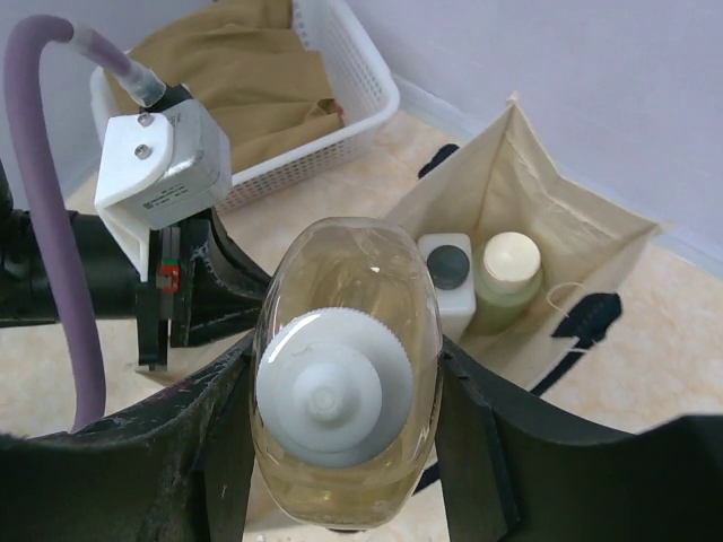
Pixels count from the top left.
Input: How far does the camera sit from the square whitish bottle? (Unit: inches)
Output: ~14.0 inches.
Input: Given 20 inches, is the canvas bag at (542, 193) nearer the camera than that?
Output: Yes.
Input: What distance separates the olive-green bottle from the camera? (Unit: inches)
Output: ~14.9 inches.
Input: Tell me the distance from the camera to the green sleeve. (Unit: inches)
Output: I can't see the green sleeve here.
